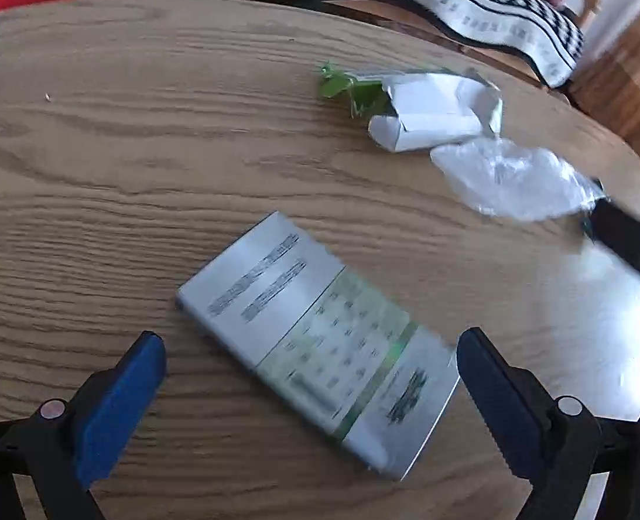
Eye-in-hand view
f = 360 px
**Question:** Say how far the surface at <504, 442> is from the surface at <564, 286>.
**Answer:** roughly 0.165 m

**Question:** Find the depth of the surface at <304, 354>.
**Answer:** roughly 0.120 m

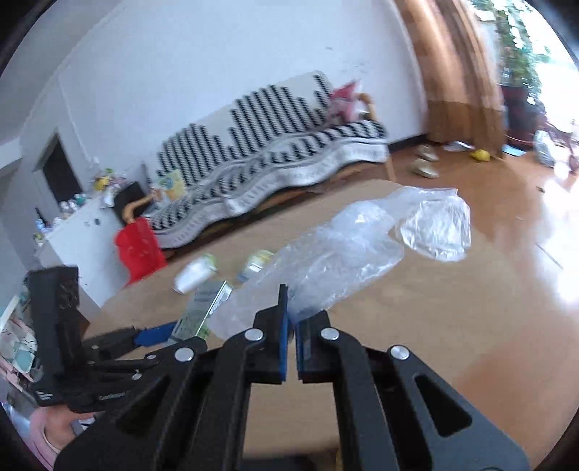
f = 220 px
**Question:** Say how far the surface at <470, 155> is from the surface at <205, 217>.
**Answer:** roughly 2.055 m

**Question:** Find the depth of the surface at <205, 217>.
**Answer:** roughly 1.149 m

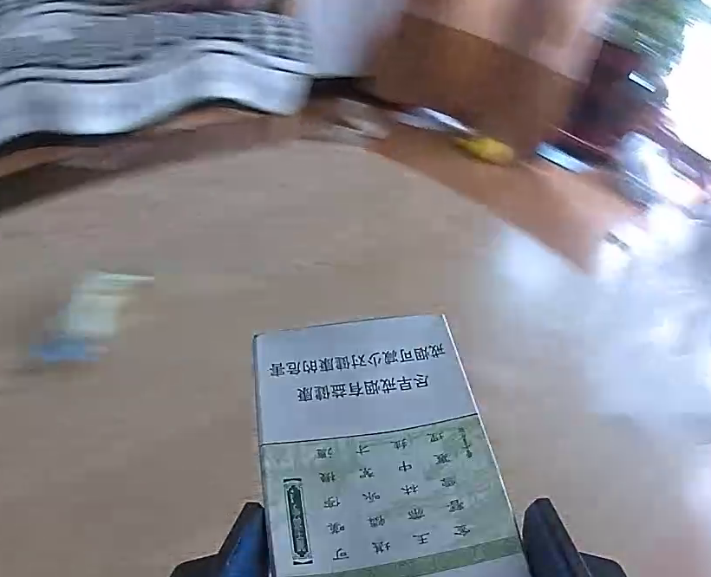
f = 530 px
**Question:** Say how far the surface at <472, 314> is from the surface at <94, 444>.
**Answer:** roughly 0.259 m

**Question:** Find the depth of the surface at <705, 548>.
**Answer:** roughly 0.230 m

